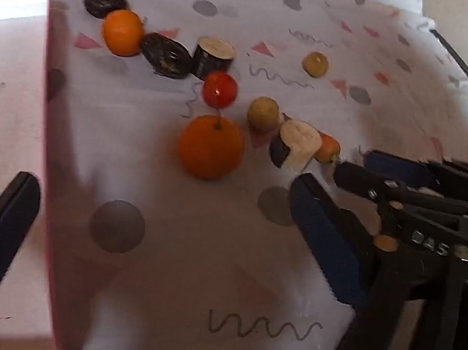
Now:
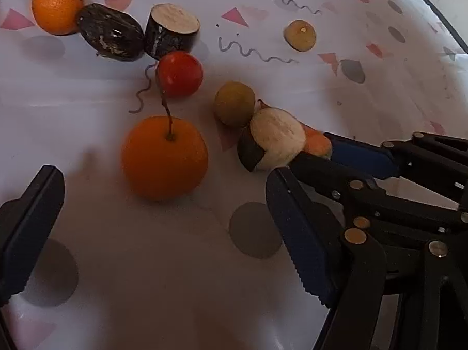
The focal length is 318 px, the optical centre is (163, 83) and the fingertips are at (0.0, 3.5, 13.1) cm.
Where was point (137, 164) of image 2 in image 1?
[191, 150]
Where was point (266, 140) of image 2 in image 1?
[291, 141]
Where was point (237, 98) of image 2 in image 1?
[267, 109]
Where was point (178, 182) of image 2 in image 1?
[223, 164]
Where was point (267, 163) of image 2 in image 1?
[292, 160]
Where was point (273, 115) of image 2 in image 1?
[296, 124]
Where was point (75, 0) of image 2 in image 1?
[139, 28]
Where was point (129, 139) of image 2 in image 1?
[186, 131]
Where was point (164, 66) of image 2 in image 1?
[208, 83]
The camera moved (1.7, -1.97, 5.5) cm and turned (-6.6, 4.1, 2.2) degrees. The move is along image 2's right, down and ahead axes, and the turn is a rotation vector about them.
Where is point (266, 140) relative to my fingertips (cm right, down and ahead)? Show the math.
Same point in image 1: (291, 141)
Lens distortion: large, but it has little effect on this depth
With the camera's turn undone = (291, 141) rotated by (6.6, -4.1, -2.2) degrees = (265, 98)
Shift in y = 98 - 140 = -42 px
Pixels from centre = 98 - 83 = 15 px
Depth = (focal length * move down - pixels from centre * move ahead) / shift = (318 * (-1.97) - 15 * 5.5) / (-42) = (-626.46 - 82.5) / (-42) = -708.96 / (-42) = 16.9 cm
Right of the camera ~ 5.7 cm
Down from the camera ~ 3.2 cm
From the fingertips = (right, down, depth) - fingertips = (5.7, 3.2, 16.9) - (0.0, 3.5, 13.1) = (5.7, -0.3, 3.8) cm
Between the fingers? no
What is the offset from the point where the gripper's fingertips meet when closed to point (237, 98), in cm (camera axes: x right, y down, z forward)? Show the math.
Same point in image 1: (267, 109)
Lens distortion: small
With the camera's turn undone = (267, 109) rotated by (6.6, -4.1, -2.2) degrees = (242, 69)
Shift in y = 69 - 98 = -29 px
Pixels from centre = 69 - 83 = -14 px
Depth = (focal length * move down - pixels from centre * move ahead) / shift = (318 * (-1.97) - (-14) * 5.5) / (-29) = (-626.46 - (-77)) / (-29) = -549.46 / (-29) = 18.9 cm
Right of the camera = (x - centre x) * depth / focal length = (237 - 163) * 18.9 / 318 = 4.4 cm
Down from the camera = (y - centre y) * depth / focal length = (98 - 83) * 18.9 / 318 = 0.9 cm
From the fingertips = (right, down, depth) - fingertips = (4.4, 0.9, 18.9) - (0.0, 3.5, 13.1) = (4.4, -2.6, 5.8) cm
Between the fingers? no
